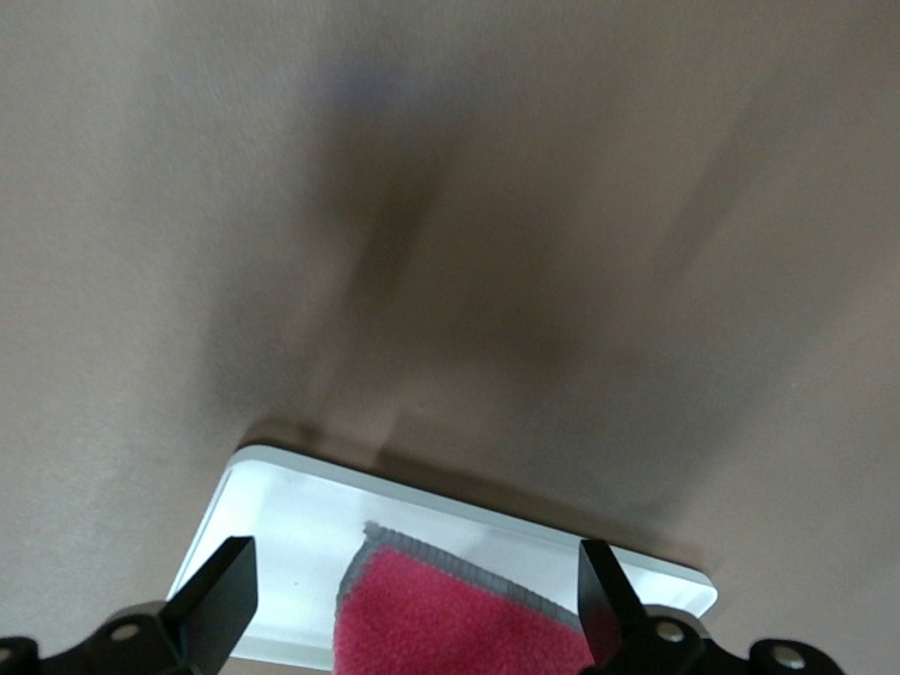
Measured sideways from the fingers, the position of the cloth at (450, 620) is 0.9 cm right.
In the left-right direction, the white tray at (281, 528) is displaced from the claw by 5.6 cm left.
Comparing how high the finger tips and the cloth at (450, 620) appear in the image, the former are higher.
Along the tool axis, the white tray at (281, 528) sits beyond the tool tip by 4.4 cm.
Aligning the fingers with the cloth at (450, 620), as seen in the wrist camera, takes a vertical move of 1.7 cm down.
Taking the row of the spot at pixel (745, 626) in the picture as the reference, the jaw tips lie above it.
